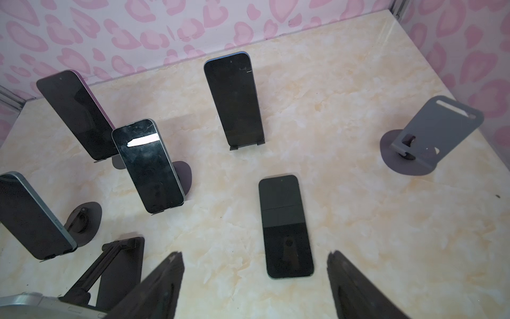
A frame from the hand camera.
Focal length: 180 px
With the empty stand at pixel (430, 132) as the reference, the flat phone lies to the left in the picture.
In this shot, the vertical image direction of the flat phone with respect to the empty stand at pixel (430, 132) is down.
